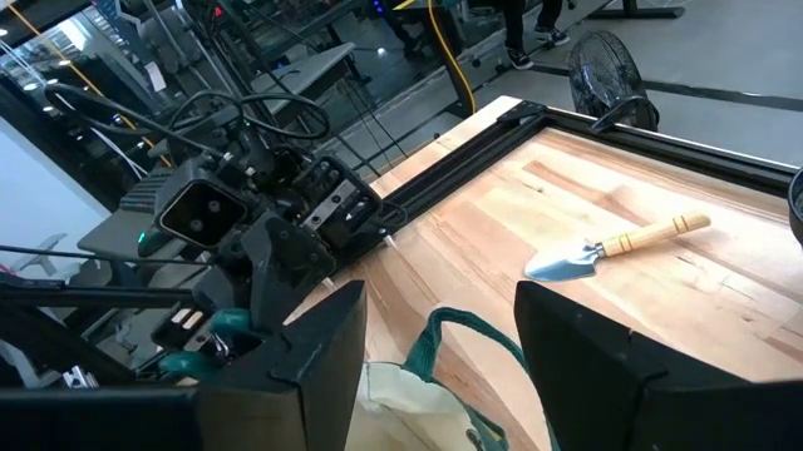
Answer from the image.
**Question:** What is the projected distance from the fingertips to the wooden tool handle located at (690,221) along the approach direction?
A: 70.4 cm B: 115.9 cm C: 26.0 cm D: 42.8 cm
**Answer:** C

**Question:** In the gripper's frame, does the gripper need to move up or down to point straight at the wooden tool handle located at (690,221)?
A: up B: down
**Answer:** B

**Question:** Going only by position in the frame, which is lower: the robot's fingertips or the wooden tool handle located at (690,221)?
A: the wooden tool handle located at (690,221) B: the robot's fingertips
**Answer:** B

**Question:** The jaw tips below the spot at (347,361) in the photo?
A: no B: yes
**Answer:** A

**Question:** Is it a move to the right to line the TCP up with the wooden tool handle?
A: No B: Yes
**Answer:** B

